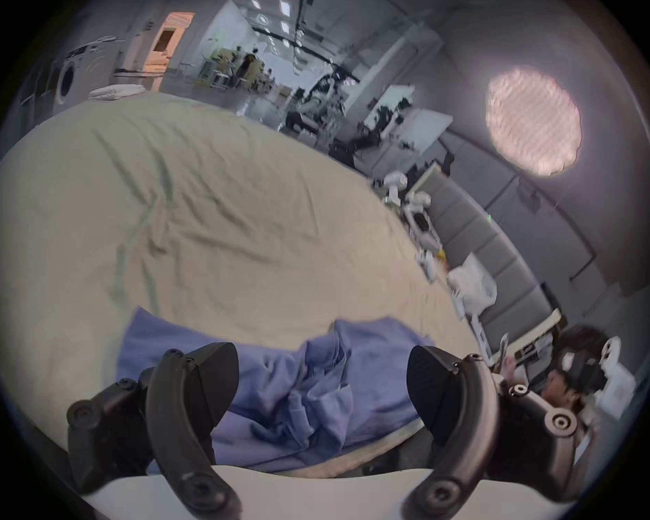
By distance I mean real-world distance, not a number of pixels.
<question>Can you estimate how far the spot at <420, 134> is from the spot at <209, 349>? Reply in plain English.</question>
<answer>Around 3.494 metres, point to point.</answer>
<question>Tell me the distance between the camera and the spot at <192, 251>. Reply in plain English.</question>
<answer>It's roughly 0.206 metres from the lens.</answer>
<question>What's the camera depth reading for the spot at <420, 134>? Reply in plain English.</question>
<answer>The camera is 2.454 metres from the spot at <420, 134>.</answer>
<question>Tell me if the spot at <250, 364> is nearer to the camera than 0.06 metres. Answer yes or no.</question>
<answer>no</answer>
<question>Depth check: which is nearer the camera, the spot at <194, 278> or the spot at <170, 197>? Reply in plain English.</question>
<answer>Closer: the spot at <194, 278></answer>
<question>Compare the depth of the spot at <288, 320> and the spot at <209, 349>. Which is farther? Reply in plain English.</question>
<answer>The farther one is the spot at <288, 320>.</answer>
